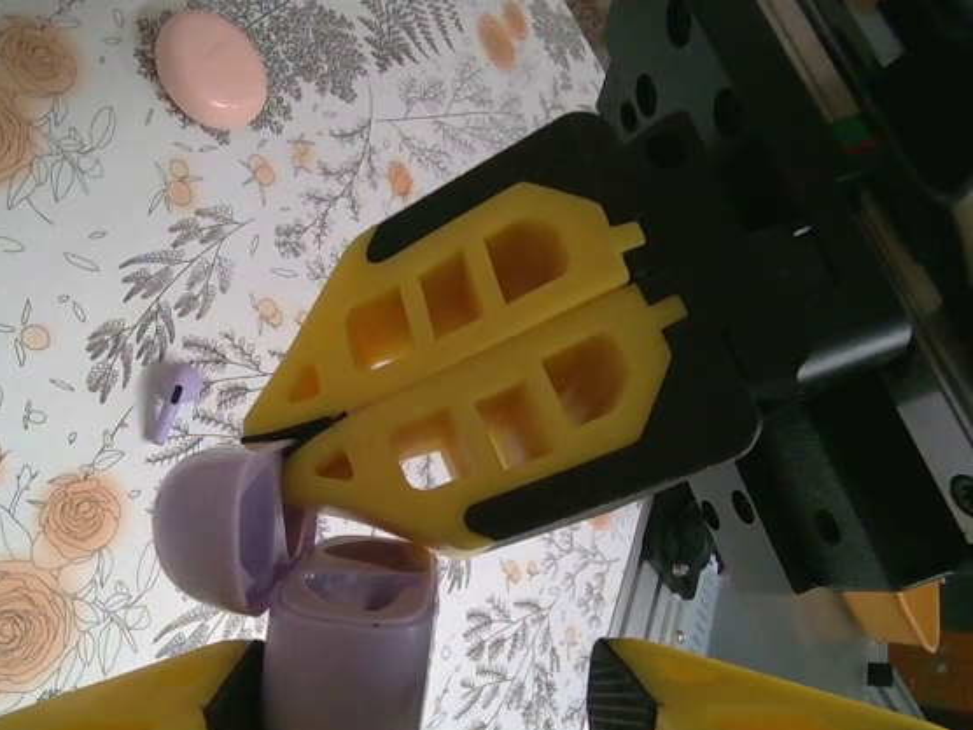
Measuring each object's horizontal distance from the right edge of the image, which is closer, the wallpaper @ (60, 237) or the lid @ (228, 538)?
The lid
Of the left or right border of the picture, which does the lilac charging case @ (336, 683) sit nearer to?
Left
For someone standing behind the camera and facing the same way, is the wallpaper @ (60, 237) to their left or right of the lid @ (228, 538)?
Left
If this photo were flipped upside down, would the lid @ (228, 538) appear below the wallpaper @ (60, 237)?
No
